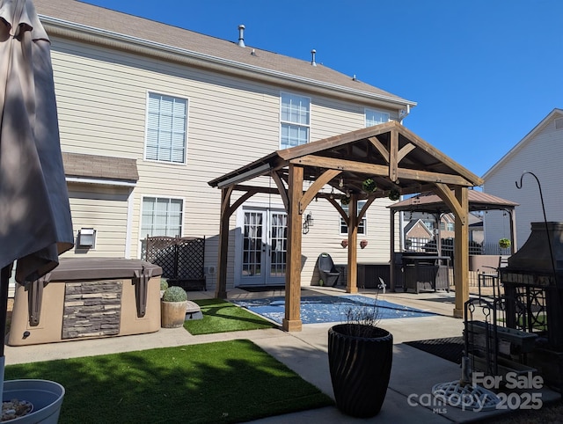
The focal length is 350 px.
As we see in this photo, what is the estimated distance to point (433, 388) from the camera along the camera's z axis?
3.39m

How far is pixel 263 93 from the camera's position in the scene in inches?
423

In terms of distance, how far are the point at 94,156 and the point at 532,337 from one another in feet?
30.1

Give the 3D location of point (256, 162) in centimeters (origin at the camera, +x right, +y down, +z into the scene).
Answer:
(-45, -89, 634)

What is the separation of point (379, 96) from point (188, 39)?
656cm

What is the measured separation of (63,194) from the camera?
75.2 inches

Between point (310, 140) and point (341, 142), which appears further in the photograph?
point (310, 140)

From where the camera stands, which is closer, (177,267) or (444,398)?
(444,398)

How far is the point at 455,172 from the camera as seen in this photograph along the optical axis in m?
7.29

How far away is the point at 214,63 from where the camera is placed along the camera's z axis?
9891 mm

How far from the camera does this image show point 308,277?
11203 mm

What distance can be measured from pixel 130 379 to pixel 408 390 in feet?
9.01

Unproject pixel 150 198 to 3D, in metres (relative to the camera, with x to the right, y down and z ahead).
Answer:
(-3.42, -0.36, 9.23)

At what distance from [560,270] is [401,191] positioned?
5092 mm

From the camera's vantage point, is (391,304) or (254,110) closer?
(391,304)

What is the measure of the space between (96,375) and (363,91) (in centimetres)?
1098

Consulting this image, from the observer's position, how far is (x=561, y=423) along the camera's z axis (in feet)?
9.43

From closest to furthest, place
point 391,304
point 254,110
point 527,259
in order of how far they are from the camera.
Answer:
point 527,259 → point 391,304 → point 254,110

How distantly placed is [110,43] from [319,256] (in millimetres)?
8306

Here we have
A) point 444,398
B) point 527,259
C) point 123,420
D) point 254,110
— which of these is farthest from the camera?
point 254,110

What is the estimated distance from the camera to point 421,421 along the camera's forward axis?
2848 millimetres

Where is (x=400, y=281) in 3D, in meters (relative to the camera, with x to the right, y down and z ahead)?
(3.68, 2.16, 10.88)

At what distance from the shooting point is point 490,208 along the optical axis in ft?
39.1
